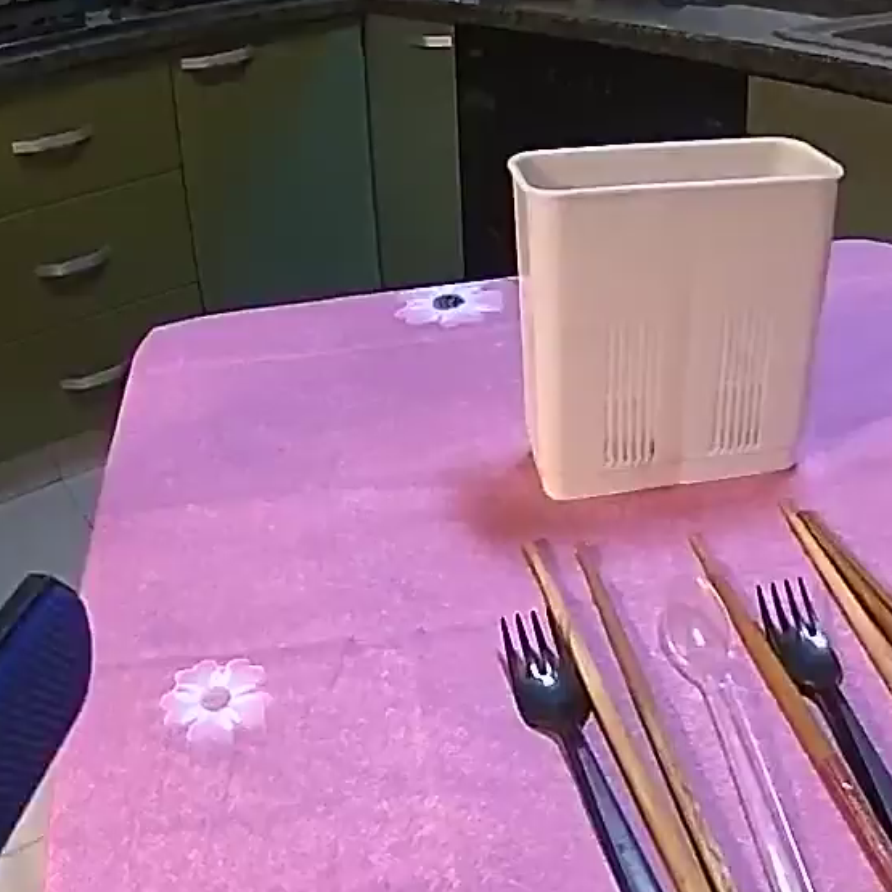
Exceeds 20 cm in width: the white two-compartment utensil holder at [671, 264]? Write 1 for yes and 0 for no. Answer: 0
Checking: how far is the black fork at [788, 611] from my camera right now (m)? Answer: 0.389 m
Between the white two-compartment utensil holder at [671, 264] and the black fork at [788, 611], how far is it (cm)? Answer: 15.6 cm
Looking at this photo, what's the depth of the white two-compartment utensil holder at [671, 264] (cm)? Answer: 42.0 cm
